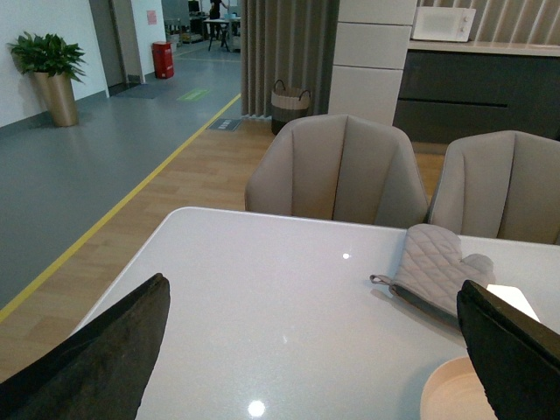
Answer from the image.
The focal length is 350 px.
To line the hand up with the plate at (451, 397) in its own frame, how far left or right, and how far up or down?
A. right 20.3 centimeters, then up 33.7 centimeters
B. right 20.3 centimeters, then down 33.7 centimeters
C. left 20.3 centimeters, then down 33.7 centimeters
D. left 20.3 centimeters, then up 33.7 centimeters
B
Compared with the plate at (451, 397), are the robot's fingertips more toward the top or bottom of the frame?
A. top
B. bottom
A
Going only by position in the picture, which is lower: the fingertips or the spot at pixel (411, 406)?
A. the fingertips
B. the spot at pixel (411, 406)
B
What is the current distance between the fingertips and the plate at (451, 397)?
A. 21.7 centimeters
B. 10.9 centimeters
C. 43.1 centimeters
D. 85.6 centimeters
C
